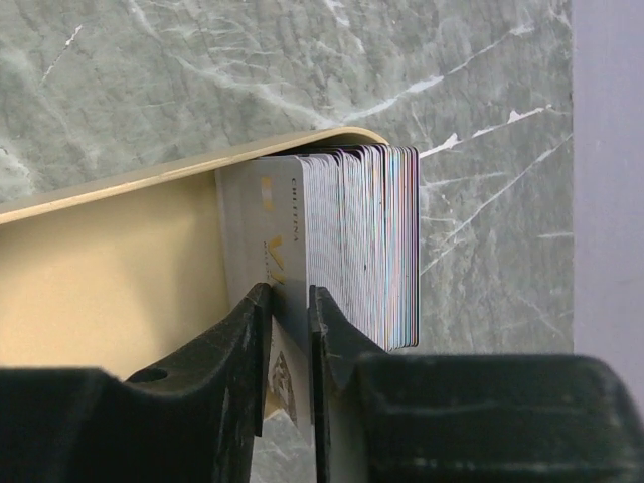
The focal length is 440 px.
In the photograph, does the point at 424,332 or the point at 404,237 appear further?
the point at 424,332

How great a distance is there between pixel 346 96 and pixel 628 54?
0.845ft

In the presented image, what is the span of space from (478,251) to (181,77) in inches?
9.30

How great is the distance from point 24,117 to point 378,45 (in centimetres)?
16.9

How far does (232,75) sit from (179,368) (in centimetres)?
14.3

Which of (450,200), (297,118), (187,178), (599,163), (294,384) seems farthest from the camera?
(599,163)

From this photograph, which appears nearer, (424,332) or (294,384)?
(294,384)

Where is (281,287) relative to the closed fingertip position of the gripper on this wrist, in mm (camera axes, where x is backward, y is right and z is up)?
(3, -3, 3)

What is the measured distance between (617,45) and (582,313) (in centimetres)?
24.6

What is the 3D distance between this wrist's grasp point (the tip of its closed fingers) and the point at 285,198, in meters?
0.034

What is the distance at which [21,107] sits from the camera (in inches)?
5.50

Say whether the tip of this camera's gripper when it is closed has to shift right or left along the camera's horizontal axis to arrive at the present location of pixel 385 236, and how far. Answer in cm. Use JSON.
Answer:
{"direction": "right", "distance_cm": 3.2}

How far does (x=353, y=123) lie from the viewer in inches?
9.00

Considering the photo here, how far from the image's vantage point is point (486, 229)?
0.321 meters

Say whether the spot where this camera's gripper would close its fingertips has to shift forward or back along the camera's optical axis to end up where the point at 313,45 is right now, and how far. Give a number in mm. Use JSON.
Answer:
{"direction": "forward", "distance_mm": 57}

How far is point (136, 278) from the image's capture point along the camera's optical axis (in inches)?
6.60

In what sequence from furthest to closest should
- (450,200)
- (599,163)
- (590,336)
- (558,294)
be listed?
(590,336)
(558,294)
(599,163)
(450,200)

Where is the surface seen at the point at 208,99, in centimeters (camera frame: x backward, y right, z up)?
(-17.9, -4.7, 5.9)

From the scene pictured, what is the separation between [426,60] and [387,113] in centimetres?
4.3

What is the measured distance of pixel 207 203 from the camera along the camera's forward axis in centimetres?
17.9

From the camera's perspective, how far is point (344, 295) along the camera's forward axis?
14.4 cm

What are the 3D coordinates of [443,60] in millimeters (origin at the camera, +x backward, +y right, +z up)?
(-263, 73, 109)

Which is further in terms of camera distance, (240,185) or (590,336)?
(590,336)

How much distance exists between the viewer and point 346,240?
141 millimetres

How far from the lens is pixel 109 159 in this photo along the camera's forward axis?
0.159m

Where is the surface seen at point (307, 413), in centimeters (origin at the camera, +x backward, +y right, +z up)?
(-13.9, -0.5, -5.5)

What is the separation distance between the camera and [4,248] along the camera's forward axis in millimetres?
139
